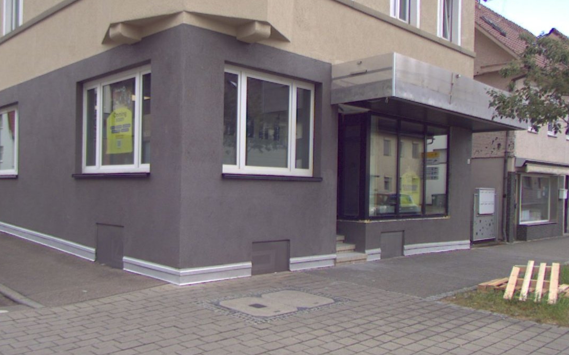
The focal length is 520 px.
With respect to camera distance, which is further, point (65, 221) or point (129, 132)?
point (65, 221)

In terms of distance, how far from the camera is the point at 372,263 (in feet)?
33.8

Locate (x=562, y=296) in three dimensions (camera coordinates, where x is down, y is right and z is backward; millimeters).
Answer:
(1443, 3417, -7162)

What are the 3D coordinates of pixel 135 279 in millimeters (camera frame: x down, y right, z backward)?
(1432, -2176, -7372)

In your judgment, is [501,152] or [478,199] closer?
[478,199]

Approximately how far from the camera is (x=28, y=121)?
10883mm

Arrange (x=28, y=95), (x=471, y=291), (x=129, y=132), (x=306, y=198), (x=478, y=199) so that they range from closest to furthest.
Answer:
(x=471, y=291)
(x=129, y=132)
(x=306, y=198)
(x=28, y=95)
(x=478, y=199)

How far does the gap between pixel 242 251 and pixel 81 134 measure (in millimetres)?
3915

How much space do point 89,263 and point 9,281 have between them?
1595mm

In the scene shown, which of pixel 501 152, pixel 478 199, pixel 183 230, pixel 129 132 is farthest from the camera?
pixel 501 152

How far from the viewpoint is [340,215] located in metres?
11.4

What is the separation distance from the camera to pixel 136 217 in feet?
26.4

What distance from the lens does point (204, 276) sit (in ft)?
24.8

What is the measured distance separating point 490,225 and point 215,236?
11.2 meters

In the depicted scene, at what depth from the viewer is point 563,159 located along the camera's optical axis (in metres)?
19.1

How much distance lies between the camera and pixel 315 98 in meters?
9.85

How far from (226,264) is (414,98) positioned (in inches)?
174

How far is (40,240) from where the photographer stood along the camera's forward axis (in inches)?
409

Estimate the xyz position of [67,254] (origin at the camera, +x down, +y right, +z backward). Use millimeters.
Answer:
(1369, -4008, -9197)

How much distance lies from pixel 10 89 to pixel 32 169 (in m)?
2.29

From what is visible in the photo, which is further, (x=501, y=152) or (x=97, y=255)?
(x=501, y=152)

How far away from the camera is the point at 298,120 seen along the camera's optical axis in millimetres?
10188

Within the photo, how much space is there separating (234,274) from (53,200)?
4.49 m
